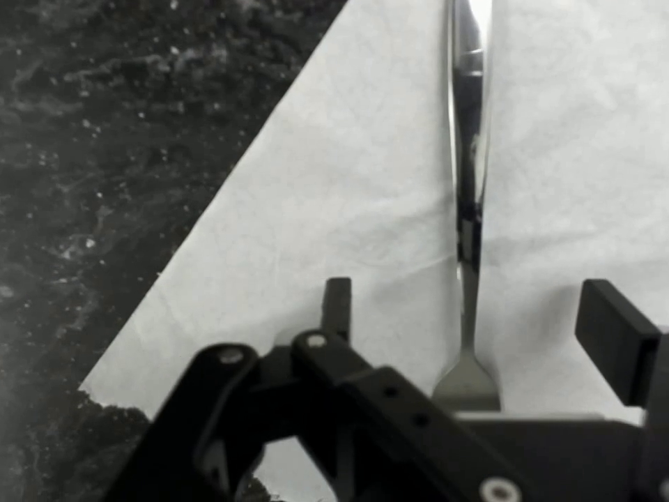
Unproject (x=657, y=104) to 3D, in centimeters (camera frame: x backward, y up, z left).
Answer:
(-14.2, 4.3, -9.4)

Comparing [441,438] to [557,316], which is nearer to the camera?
[441,438]

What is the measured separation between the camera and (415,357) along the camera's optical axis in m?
0.18

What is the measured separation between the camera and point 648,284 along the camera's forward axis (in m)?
0.16

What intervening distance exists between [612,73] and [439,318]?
0.09 m

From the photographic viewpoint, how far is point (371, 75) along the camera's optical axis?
147mm

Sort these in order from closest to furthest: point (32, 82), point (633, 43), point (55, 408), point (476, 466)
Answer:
point (476, 466) < point (633, 43) < point (32, 82) < point (55, 408)

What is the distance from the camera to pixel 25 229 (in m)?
0.18

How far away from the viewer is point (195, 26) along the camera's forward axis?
148 millimetres

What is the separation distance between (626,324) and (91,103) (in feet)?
0.54

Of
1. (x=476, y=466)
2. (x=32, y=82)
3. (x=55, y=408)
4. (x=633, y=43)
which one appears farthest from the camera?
(x=55, y=408)

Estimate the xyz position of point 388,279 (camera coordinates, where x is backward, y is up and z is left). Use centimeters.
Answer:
(-16.9, -0.9, -1.8)

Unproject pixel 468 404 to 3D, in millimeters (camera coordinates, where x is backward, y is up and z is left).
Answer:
(-175, -54, -47)

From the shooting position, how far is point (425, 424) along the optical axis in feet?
0.28

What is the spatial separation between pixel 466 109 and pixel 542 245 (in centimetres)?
5.1

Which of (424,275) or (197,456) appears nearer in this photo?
(197,456)

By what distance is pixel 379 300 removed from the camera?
172 millimetres

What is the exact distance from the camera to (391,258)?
0.17 metres

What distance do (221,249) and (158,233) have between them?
0.02 m

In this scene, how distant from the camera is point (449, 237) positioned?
0.16m

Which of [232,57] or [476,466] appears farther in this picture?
[232,57]

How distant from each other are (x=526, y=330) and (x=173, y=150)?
0.13 m

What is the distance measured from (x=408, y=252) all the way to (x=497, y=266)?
0.099 feet
